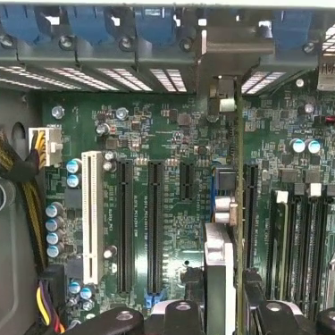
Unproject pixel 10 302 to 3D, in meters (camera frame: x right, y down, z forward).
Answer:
(-0.094, 0.081, 0.218)

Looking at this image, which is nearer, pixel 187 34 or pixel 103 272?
pixel 187 34

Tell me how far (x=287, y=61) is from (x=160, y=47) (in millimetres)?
43

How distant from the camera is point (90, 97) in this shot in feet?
0.767

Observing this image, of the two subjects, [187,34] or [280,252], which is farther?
[280,252]

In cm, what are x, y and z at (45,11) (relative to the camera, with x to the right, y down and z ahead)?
(-3.8, -4.9, 11.5)

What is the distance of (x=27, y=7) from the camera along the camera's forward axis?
109 millimetres

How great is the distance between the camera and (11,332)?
21.8 cm

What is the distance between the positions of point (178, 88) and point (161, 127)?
1.43 inches

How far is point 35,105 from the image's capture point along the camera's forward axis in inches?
9.44

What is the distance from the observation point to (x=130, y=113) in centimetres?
23.3

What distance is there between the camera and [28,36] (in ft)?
0.380

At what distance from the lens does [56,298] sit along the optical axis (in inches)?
9.15

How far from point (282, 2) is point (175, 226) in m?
0.179

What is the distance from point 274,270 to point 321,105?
11.1 cm

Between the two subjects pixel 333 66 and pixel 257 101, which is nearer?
pixel 333 66

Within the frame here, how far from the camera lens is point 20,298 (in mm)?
230
